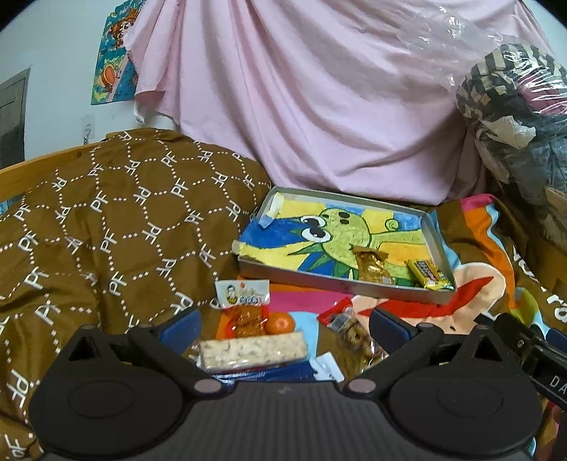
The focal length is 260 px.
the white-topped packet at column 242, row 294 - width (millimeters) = 35
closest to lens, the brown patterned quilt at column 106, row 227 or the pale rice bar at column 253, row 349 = pale rice bar
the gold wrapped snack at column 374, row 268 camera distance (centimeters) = 41
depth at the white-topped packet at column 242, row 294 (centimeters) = 35
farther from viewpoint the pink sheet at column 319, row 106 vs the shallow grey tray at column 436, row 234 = pink sheet
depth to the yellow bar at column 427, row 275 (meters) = 0.38
